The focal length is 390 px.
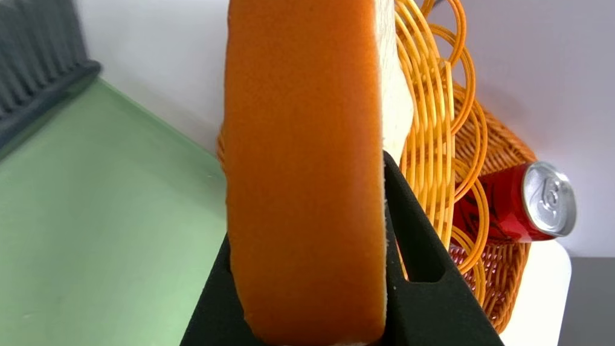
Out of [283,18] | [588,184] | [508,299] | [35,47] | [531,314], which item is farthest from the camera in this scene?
[531,314]

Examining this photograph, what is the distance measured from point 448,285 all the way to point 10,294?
0.301 metres

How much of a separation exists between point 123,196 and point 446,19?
0.294 meters

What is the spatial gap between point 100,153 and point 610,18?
1.227 feet

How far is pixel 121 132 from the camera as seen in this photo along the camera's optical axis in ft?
1.014

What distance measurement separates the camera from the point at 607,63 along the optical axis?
0.296 meters

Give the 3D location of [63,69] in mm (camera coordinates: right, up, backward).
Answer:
(-165, 70, -254)

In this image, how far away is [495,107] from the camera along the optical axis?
0.380 m

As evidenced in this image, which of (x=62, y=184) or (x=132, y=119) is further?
(x=132, y=119)

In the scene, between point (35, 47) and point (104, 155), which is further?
point (104, 155)

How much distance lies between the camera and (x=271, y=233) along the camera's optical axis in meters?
0.051

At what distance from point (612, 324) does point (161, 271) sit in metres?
0.707

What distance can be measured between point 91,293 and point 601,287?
26.37 inches

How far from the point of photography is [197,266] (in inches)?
12.45

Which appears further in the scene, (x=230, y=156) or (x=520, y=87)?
(x=520, y=87)

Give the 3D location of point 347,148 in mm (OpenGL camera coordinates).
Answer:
(5, 3, -50)

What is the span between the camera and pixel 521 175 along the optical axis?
280 millimetres

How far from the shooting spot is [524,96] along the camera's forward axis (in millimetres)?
353

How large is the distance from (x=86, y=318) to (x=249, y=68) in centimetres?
29.4

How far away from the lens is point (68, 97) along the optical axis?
0.906 feet

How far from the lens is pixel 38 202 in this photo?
0.898 ft

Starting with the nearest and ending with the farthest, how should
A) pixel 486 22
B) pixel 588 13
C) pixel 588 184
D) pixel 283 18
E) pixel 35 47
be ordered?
pixel 283 18, pixel 35 47, pixel 588 13, pixel 486 22, pixel 588 184

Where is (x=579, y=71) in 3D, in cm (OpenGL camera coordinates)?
(20.8, 7.8, -31.1)
